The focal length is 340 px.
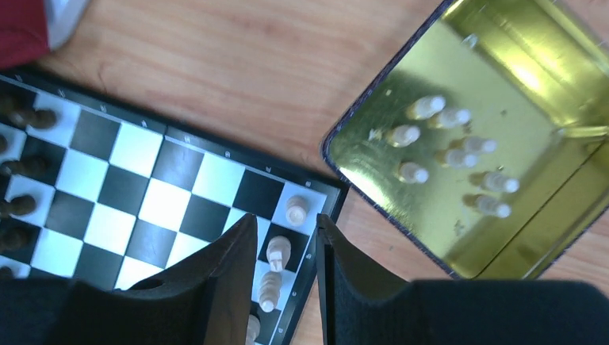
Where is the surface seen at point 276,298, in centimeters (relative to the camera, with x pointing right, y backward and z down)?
(-1.9, -23.1, 8.6)

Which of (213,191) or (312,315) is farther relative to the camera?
(312,315)

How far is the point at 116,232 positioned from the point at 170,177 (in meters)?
0.059

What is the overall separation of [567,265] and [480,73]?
0.177 meters

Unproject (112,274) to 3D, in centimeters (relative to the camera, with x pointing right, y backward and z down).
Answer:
(-14.5, -25.4, 7.7)

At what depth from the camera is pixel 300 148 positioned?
0.269 m

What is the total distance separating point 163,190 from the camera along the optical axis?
9.88 inches

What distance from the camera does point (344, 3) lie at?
262 millimetres

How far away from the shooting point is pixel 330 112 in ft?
0.878

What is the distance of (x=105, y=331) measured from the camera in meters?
0.039

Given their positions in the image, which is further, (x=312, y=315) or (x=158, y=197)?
(x=312, y=315)

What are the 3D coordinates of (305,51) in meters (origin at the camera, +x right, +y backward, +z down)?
(0.001, -0.264, -0.093)

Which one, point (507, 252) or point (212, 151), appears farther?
point (507, 252)

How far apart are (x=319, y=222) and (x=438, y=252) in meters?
0.184

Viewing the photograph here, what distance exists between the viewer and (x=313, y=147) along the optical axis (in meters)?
0.269

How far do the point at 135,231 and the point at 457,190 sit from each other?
252mm

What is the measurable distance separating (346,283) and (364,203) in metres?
0.207

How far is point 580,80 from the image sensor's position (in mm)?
254

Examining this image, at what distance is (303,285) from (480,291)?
241 millimetres

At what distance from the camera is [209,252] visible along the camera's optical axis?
97 millimetres

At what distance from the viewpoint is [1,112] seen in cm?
23.0
